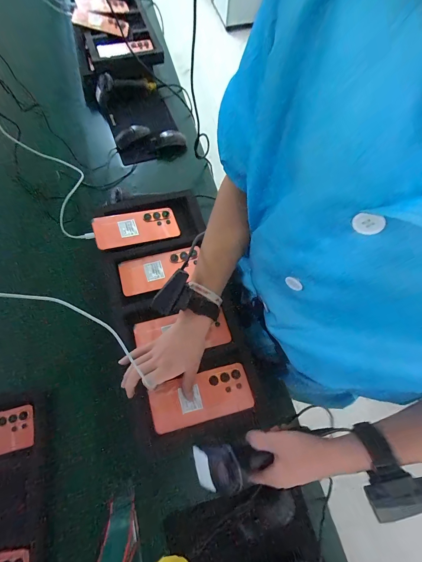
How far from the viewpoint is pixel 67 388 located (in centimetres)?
49.7

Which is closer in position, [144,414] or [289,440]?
[289,440]

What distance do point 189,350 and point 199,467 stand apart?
162mm

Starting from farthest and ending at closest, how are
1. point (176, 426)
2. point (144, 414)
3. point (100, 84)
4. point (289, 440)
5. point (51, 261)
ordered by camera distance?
point (100, 84) → point (144, 414) → point (51, 261) → point (176, 426) → point (289, 440)

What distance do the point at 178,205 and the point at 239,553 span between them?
658 millimetres

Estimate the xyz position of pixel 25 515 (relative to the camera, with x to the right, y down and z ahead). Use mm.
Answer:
(-329, 416, 405)

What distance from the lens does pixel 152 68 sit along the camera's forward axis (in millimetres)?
883

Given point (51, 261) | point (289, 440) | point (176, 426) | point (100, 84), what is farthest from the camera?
point (100, 84)

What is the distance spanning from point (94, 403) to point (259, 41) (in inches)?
23.33

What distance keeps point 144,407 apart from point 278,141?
1.690 feet

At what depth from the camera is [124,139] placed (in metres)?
0.784

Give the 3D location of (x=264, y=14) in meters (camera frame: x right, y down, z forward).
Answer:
(0.043, -0.225, 0.252)

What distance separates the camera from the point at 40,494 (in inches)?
16.57

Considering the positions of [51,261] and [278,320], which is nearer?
[278,320]

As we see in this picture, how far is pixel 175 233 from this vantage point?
564 millimetres

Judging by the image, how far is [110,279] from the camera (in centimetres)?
50.2

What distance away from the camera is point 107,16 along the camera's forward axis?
2.979ft

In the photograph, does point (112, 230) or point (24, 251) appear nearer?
point (24, 251)

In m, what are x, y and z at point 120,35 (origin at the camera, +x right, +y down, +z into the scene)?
(-0.303, -0.794, 0.915)

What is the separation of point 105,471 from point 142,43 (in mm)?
1183

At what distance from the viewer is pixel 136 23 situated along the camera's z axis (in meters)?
0.928

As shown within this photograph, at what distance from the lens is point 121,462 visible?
0.461 meters

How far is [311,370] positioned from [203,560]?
399mm
